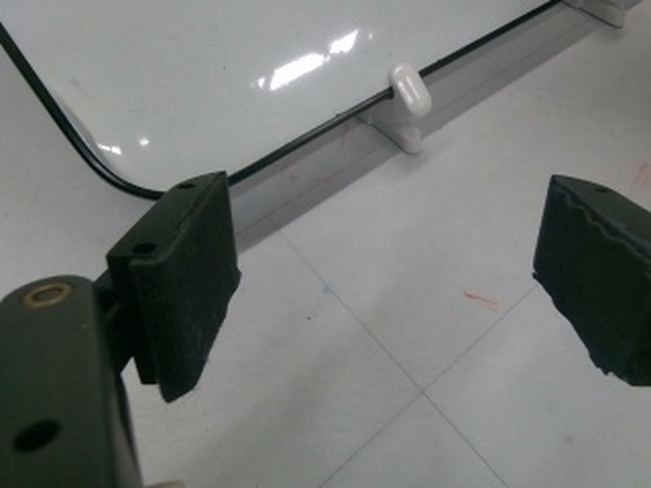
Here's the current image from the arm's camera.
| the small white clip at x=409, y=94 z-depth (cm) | 17.5 |
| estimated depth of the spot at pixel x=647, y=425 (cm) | 13.4 |
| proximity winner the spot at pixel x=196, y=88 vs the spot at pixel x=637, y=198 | spot at pixel x=196, y=88 |
